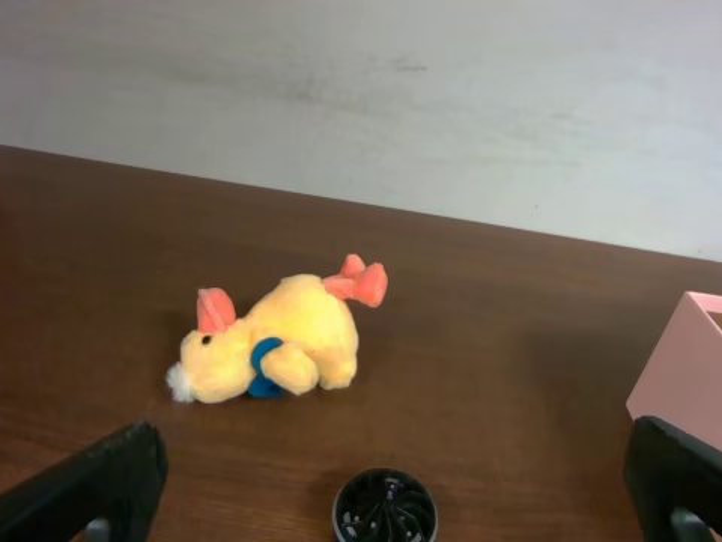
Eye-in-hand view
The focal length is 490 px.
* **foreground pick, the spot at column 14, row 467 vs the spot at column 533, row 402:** the spot at column 14, row 467
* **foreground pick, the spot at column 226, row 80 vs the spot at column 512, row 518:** the spot at column 512, row 518
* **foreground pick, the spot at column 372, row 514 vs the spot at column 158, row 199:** the spot at column 372, row 514
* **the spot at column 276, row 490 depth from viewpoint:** 27cm
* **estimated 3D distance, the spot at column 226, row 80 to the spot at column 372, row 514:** 50cm
